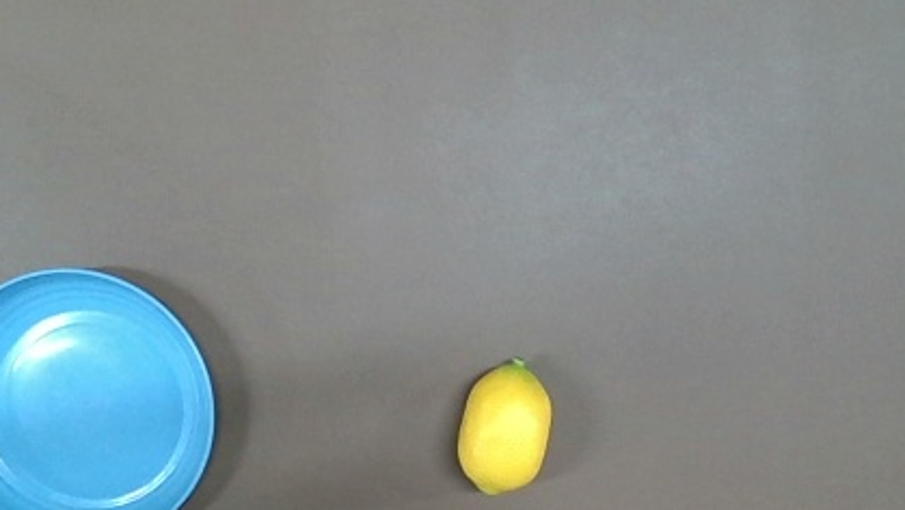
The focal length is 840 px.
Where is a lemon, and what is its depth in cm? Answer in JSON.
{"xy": [504, 428], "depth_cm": 53.4}
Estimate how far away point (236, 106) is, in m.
0.580
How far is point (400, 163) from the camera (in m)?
0.583
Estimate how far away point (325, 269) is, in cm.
59.2
